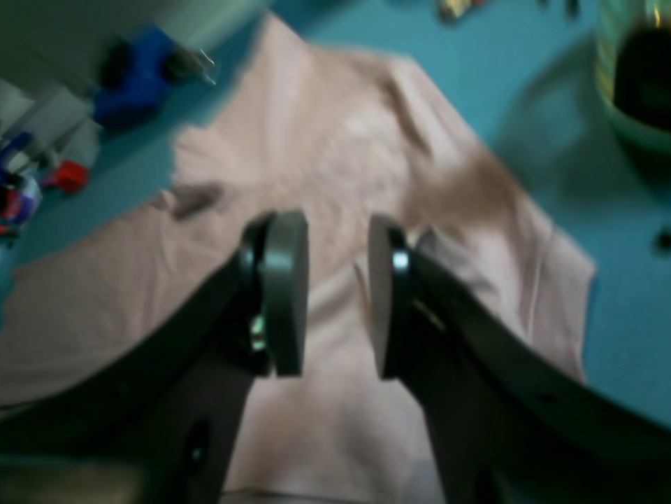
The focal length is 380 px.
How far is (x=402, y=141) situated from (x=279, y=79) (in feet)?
0.43

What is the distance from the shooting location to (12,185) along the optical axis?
59.5 centimetres

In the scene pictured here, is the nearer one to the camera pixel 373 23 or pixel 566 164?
pixel 566 164

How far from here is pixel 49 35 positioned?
460 mm

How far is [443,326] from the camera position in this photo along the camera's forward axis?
0.254ft

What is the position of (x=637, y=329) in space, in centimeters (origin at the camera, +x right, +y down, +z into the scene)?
(12.9, 3.3, 16.4)

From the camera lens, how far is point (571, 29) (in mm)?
217

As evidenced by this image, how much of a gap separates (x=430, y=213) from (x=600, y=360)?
0.357 ft

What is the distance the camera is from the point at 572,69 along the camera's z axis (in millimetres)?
210

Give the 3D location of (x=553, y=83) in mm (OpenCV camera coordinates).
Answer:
(122, -94, 214)

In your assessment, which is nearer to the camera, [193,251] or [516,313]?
[516,313]

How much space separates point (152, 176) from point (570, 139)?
16.12 inches

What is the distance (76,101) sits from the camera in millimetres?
540

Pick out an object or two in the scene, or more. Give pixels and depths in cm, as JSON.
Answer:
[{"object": "shirt", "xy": [320, 155], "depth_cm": 28.2}]

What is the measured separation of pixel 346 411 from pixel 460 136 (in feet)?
0.57

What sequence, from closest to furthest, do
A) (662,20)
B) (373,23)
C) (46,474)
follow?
(46,474) → (662,20) → (373,23)

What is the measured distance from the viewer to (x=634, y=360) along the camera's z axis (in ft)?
0.53

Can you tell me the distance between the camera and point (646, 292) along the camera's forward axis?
0.17 metres
